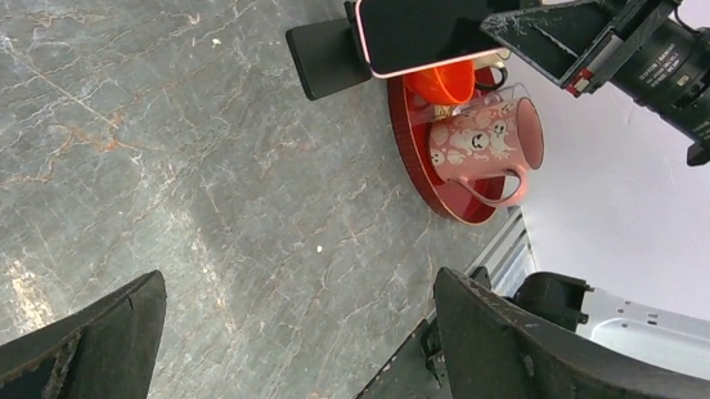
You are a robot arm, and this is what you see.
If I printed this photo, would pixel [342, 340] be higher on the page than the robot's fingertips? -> No.
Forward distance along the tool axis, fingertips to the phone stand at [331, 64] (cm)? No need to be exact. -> Around 36 centimeters to go.
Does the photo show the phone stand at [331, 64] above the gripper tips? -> Yes.
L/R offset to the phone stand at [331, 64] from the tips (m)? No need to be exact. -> Approximately 0.03 meters right.
